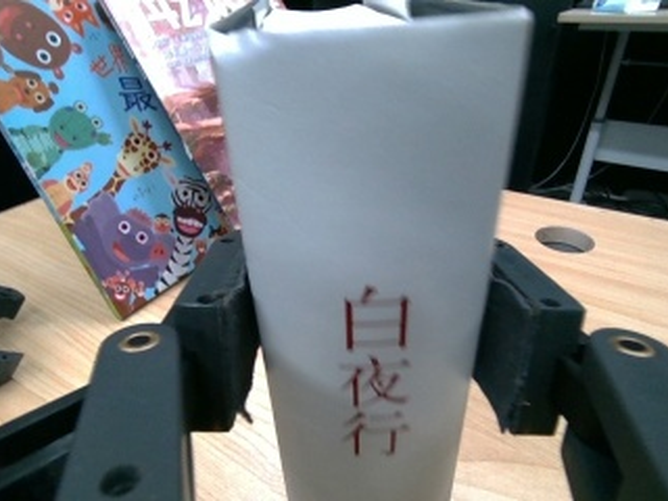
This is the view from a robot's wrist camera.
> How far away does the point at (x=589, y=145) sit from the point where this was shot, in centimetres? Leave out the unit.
163.1
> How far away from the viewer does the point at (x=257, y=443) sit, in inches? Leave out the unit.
9.9
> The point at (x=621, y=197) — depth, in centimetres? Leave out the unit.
192.2
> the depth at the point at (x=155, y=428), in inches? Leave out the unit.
2.0
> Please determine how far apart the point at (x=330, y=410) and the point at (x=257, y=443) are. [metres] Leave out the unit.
0.185
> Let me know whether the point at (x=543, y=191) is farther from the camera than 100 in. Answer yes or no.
no
